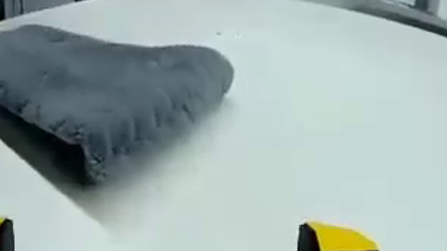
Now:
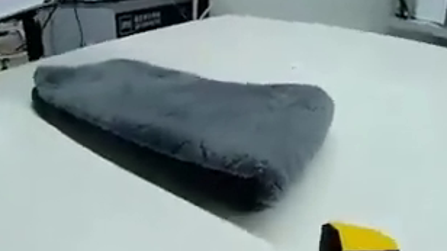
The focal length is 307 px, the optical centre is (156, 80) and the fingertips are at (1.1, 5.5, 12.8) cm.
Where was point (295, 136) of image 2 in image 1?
[151, 100]
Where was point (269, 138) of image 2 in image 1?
[127, 102]
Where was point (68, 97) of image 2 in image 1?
out of view
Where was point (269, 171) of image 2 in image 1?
[87, 138]
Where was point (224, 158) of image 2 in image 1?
[51, 120]
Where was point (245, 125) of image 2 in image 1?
[110, 88]
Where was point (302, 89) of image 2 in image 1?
[193, 50]
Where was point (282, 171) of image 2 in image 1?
[108, 138]
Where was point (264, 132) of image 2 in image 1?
[126, 96]
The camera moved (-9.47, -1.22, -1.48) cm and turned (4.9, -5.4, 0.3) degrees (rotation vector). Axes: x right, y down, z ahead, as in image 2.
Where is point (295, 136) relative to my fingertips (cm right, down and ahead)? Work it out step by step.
Same point in image 1: (151, 100)
Lens distortion: too large to triangulate
Depth by eye ≈ 22.4 cm
Right of the camera ≈ 11.1 cm
Down from the camera ≈ 4.5 cm
Offset = (right, down, depth) − fingertips = (11.1, 4.5, 22.4) − (1.1, 5.5, 12.8) = (10.0, -1.0, 9.6) cm
Between the fingers? no
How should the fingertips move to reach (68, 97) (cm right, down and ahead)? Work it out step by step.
Same point in image 1: out of view, so can't triangulate
Depth by eye ≈ 34.0 cm
Right of the camera ≈ -10.0 cm
Down from the camera ≈ 1.9 cm
Offset = (right, down, depth) − fingertips = (-10.0, 1.9, 34.0) − (1.1, 5.5, 12.8) = (-11.1, -3.6, 21.2) cm
Between the fingers? no
